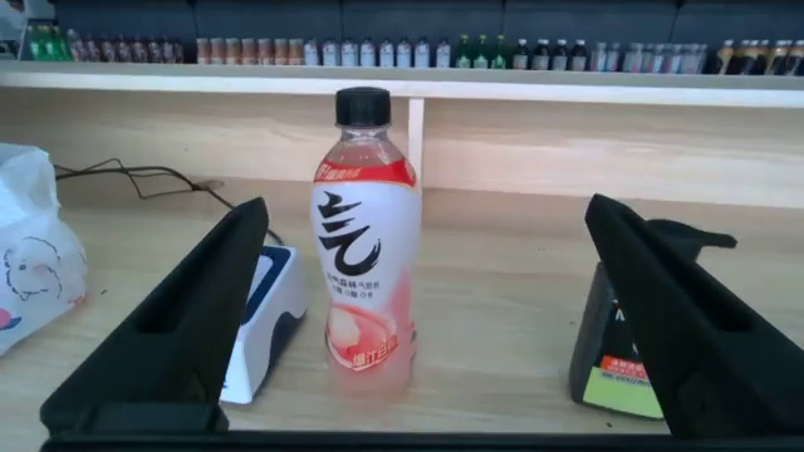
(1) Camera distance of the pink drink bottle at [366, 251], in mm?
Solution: Approximately 230mm.
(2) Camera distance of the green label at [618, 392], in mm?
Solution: Approximately 273mm.
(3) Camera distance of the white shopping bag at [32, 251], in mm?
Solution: Approximately 358mm.
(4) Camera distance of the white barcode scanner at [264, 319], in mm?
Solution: Approximately 296mm.
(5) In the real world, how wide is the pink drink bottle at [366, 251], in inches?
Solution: Approximately 2.4in.
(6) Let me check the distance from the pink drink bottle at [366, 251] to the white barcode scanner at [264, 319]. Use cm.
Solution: Approximately 11.6cm.
